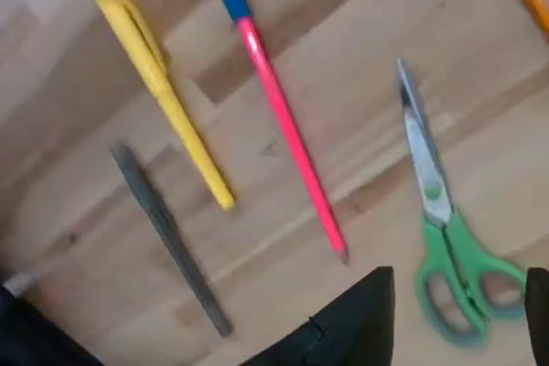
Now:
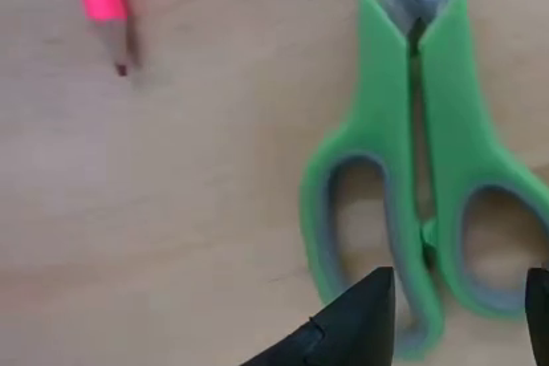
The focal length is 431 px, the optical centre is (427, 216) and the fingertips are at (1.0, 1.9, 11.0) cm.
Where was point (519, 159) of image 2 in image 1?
[495, 257]
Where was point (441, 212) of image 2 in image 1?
[471, 284]
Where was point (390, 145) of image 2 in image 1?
[443, 263]
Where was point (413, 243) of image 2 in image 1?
[463, 297]
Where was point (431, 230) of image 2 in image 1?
[469, 291]
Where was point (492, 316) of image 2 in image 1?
[510, 320]
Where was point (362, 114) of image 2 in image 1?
[429, 255]
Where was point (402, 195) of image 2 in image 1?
[454, 281]
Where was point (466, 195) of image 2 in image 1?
[478, 275]
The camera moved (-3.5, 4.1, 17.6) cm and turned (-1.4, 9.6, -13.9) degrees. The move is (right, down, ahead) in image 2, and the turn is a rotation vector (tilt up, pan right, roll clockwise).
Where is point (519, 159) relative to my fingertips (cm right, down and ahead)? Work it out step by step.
Match in image 1: (495, 257)
Lens distortion: small
Without the rotation = (495, 257) rotated by (1.4, -9.6, 13.9) degrees = (412, 252)
Disparity in x = 412 - 519 = -107 px
Pixels from centre = 412 - 427 = -15 px
Depth = (focal length · move right - pixels from centre · move ahead) / disparity = (431 · (-3.5) - (-15) · 17.6) / (-107) = (-1508.5 - (-264)) / (-107) = -1244.5 / (-107) = 11.6 cm
Right of the camera = (x - centre x) · depth / focal length = (519 - 427) · 11.6 / 431 = 2.5 cm
Down from the camera = (y - centre y) · depth / focal length = (159 - 216) · 11.6 / 431 = -1.5 cm
Offset = (right, down, depth) - fingertips = (2.5, -1.5, 11.6) - (1.0, 1.9, 11.0) = (1.5, -3.4, 0.6) cm
Would closing now pinch that exact spot? no
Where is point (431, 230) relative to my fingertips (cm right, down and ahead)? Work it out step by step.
Match in image 1: (469, 291)
Lens distortion: small
Without the rotation = (469, 291) rotated by (1.4, -9.6, 13.9) degrees = (379, 279)
Disparity in x = 379 - 431 = -52 px
Pixels from centre = 379 - 427 = -48 px
Depth = (focal length · move right - pixels from centre · move ahead) / disparity = (431 · (-3.5) - (-48) · 17.6) / (-52) = (-1508.5 - (-844.8)) / (-52) = -663.7 / (-52) = 12.8 cm
Right of the camera = (x - centre x) · depth / focal length = (431 - 427) · 12.8 / 431 = 0.1 cm
Down from the camera = (y - centre y) · depth / focal length = (230 - 216) · 12.8 / 431 = 0.4 cm
Offset = (right, down, depth) - fingertips = (0.1, 0.4, 12.8) - (1.0, 1.9, 11.0) = (-0.9, -1.5, 1.8) cm
Would closing now pinch that exact spot? no
